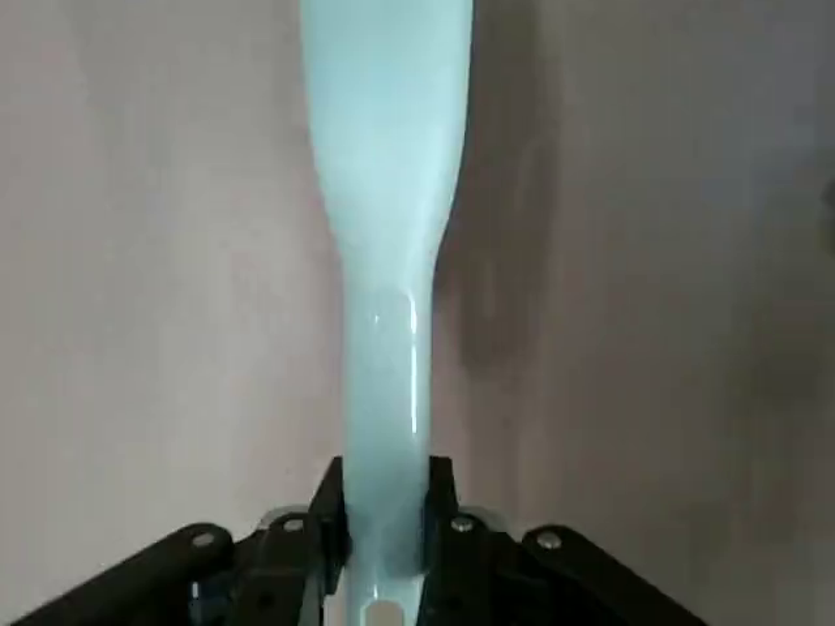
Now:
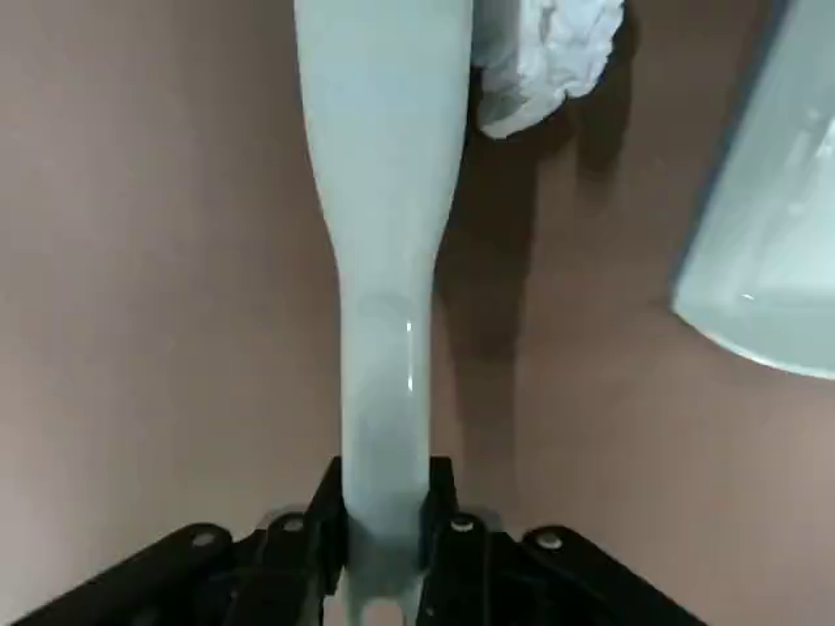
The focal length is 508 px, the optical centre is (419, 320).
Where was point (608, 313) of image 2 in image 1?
out of view
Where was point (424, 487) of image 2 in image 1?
moved
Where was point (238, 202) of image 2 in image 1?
[731, 326]
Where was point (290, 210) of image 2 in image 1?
[769, 331]
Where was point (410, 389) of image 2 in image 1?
moved
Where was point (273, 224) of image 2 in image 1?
[753, 342]
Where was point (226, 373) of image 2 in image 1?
[673, 459]
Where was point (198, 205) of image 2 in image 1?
[700, 329]
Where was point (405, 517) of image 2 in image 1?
moved
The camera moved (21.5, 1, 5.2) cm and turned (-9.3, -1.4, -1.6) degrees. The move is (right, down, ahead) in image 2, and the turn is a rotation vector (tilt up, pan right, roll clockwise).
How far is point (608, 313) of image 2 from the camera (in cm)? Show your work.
Match in image 1: out of view, so can't triangulate
Estimated depth ≈ 18.8 cm
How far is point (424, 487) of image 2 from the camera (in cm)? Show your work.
Match in image 1: it moved, so can't triangulate
Estimated depth ≈ 14.0 cm
